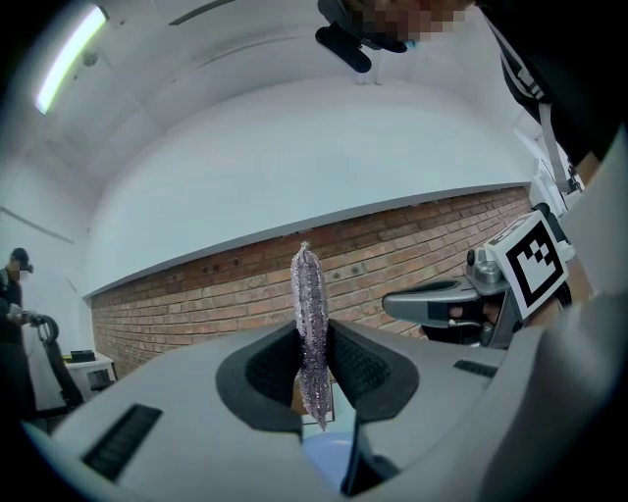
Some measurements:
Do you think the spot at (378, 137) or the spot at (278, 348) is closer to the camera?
the spot at (278, 348)
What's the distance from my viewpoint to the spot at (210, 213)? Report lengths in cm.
roughly 61.4cm
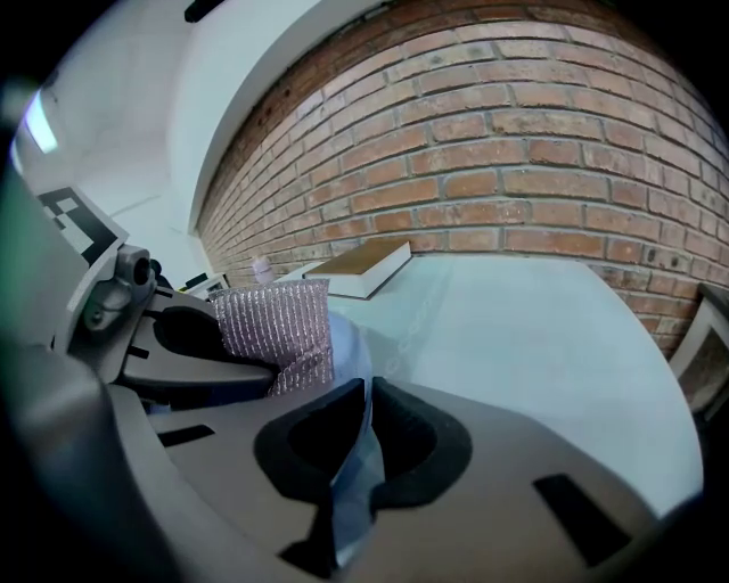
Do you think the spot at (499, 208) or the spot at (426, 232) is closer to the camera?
the spot at (499, 208)
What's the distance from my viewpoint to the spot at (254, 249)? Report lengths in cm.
roughly 88.0cm
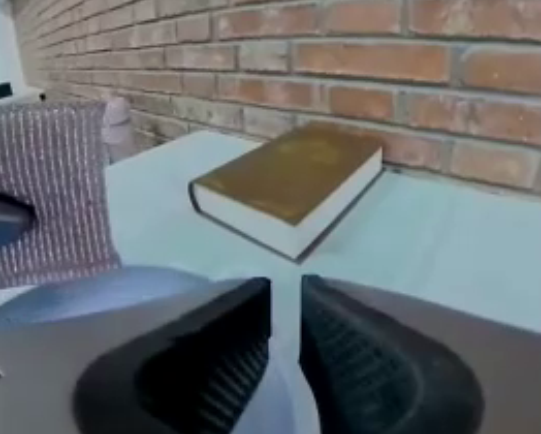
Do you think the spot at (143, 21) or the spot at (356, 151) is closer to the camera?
the spot at (356, 151)
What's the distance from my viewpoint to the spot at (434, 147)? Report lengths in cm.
roughly 36.8cm
